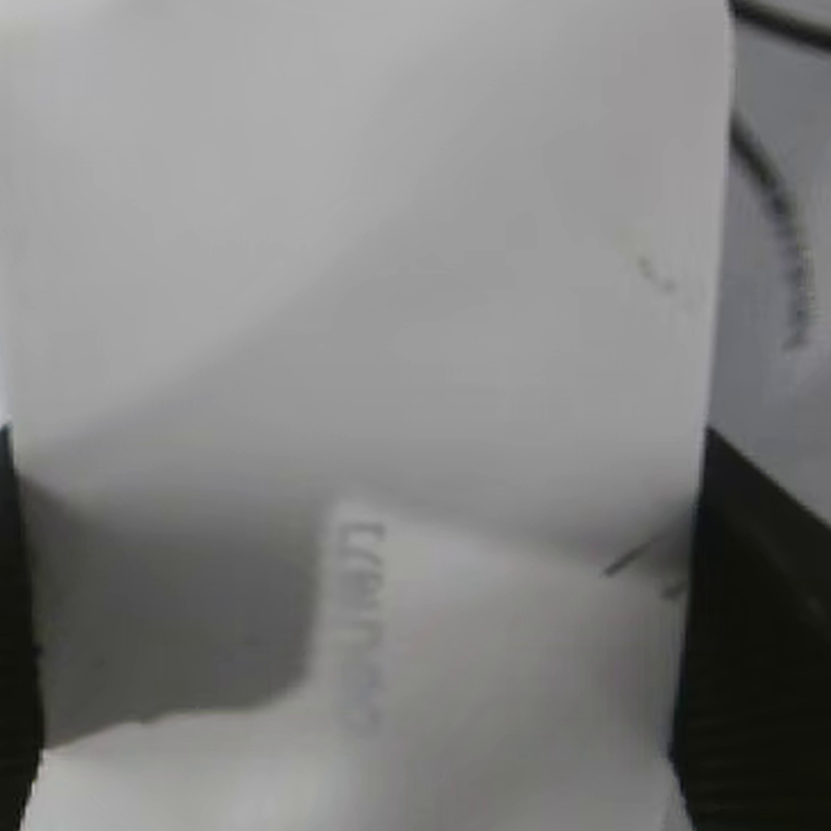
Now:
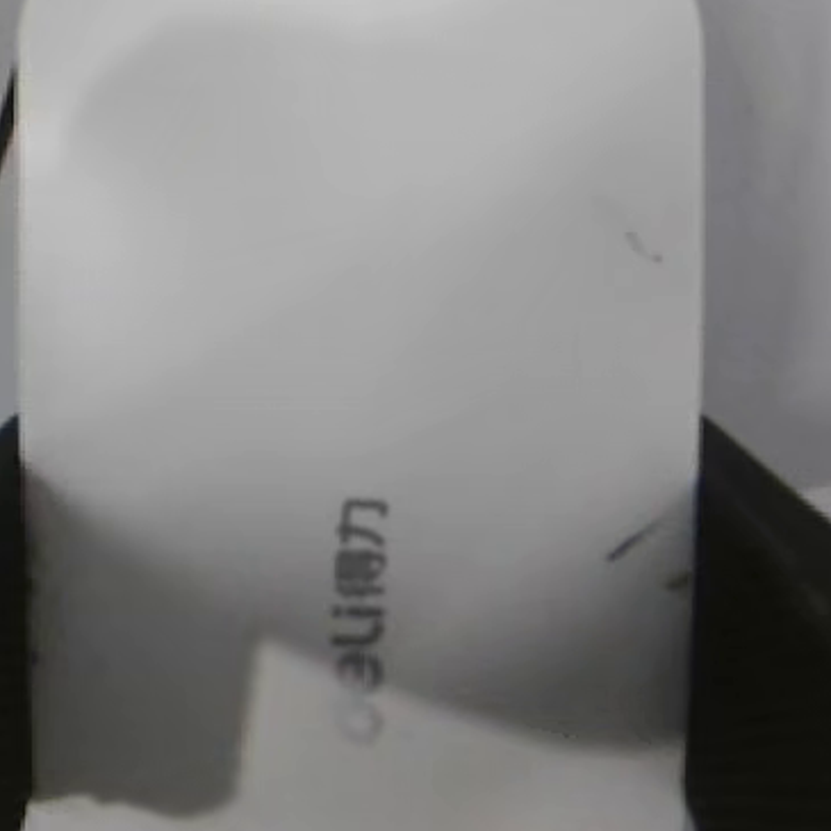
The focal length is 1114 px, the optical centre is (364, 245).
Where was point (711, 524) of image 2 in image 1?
on the gripper
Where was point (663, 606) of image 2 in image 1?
moved
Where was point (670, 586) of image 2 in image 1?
moved
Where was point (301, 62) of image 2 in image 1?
out of view
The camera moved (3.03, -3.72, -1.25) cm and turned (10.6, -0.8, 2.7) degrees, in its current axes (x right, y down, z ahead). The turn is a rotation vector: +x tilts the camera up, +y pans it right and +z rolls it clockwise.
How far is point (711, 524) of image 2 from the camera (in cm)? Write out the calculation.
Same point in image 1: it moves with the camera, so can't triangulate
Depth by eye ~ 9.6 cm
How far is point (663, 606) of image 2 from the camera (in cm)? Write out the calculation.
Same point in image 1: it moved, so can't triangulate
Depth by eye ~ 10.0 cm
